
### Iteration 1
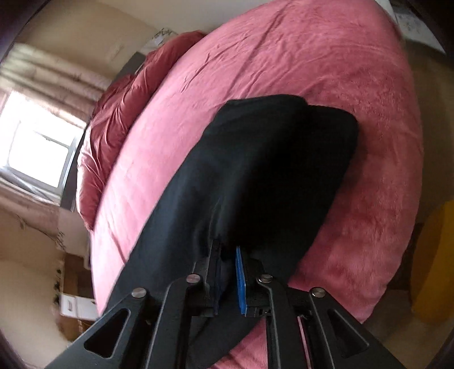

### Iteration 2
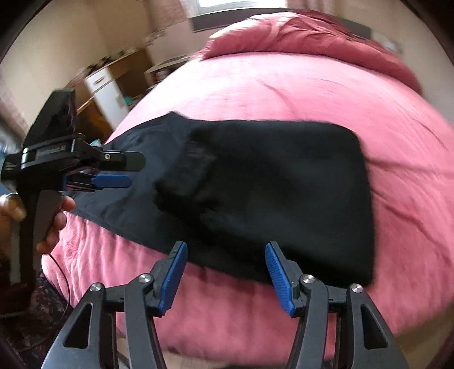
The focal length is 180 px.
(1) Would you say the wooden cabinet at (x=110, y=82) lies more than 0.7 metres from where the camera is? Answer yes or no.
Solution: yes
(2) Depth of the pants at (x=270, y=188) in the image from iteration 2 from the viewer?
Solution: 0.16 metres
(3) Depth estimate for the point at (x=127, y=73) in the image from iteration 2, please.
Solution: 1.49 metres
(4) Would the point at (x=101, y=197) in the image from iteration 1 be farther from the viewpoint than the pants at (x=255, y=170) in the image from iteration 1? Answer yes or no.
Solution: yes
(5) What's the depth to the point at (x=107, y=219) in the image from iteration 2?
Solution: 0.21 metres
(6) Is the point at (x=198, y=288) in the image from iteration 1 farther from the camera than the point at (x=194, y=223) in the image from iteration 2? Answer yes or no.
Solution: no
